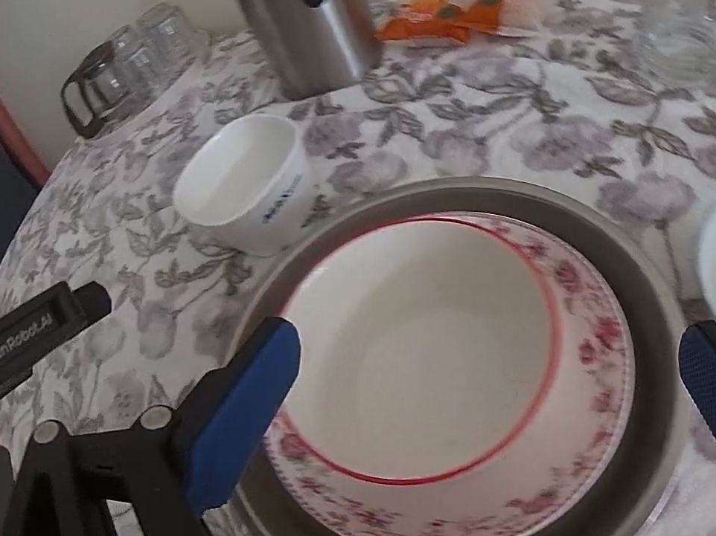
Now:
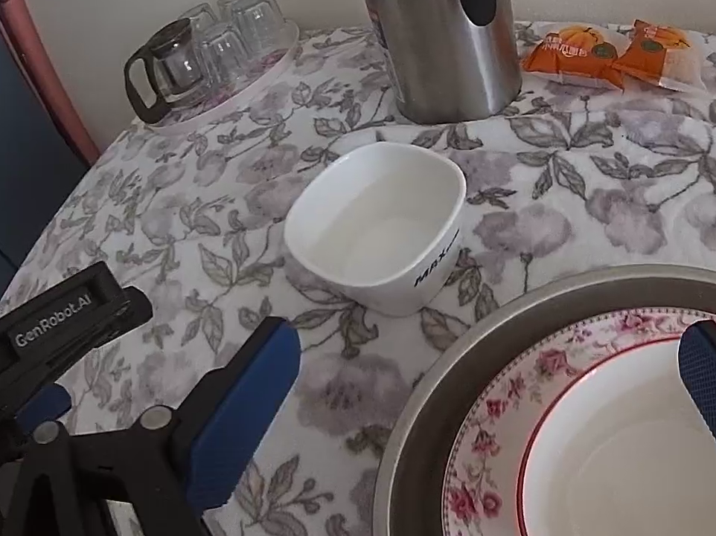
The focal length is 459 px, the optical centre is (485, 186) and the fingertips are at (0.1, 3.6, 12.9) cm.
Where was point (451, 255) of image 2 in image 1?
[300, 199]
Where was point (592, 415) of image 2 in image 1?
[358, 304]
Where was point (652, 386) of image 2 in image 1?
[417, 273]
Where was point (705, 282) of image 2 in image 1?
[488, 188]
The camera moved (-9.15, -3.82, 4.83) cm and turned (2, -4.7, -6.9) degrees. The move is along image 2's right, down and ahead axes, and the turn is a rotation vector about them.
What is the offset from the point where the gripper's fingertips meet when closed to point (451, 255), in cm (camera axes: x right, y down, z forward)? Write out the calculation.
Same point in image 1: (300, 199)
Lens distortion: too large to triangulate
Estimated depth ≈ 28.4 cm
Right of the camera = (x - centre x) × depth / focal length = (451 - 485) × 28.4 / 459 = -2.1 cm
Down from the camera = (y - centre y) × depth / focal length = (255 - 186) × 28.4 / 459 = 4.3 cm
From the fingertips = (right, down, depth) - fingertips = (-2.1, 4.3, 28.4) - (0.1, 3.6, 12.9) = (-2.2, 0.7, 15.5) cm
Between the fingers? no
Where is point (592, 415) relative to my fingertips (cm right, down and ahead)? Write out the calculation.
Same point in image 1: (358, 304)
Lens distortion: too large to triangulate
Estimated depth ≈ 16.4 cm
Right of the camera ≈ 4.3 cm
Down from the camera ≈ 9.2 cm
From the fingertips = (right, down, depth) - fingertips = (4.3, 9.2, 16.4) - (0.1, 3.6, 12.9) = (4.2, 5.6, 3.5) cm
Between the fingers? no
